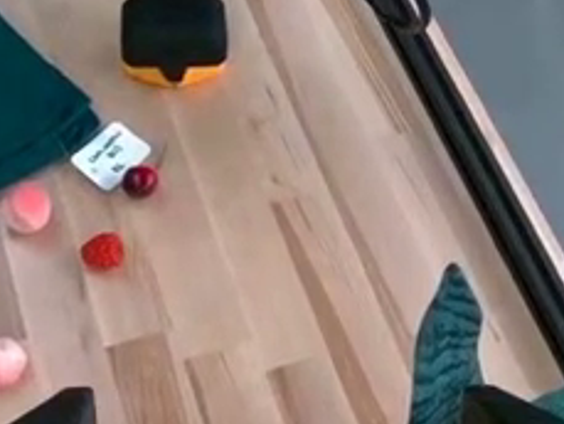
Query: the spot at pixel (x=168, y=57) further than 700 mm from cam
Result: No
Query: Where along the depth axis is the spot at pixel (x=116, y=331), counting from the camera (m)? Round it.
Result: 0.49 m
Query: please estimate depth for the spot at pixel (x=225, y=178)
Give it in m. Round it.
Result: 0.56 m
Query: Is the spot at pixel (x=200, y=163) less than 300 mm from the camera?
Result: No
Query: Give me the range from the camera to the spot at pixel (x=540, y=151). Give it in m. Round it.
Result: 1.82 m
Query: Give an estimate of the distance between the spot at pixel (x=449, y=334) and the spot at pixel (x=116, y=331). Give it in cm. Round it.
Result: 25 cm
